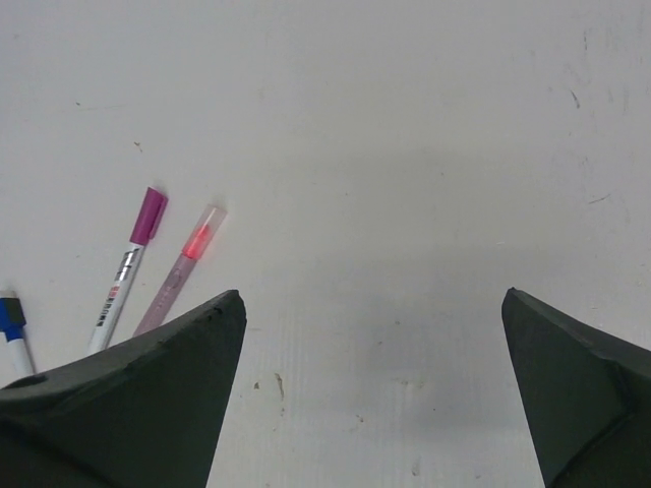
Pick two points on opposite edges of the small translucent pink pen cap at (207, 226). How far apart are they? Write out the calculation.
Real span ≈ 3.9 cm
Edges: (189, 257), (218, 208)
Span in the image = √((218 − 189)² + (257 − 208)²) = 57 px
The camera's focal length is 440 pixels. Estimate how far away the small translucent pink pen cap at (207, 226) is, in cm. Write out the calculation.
Distance from the camera = focal length × real span / span in the image = 440 × 3.9 / 57 = 30.1 cm
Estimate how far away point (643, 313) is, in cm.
25.1
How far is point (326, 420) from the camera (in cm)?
27.1
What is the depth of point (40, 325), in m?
0.321
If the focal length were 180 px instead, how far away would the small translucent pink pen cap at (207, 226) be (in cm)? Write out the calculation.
Distance from the camera = focal length × real span / span in the image = 180 × 3.9 / 57 = 12.3 cm
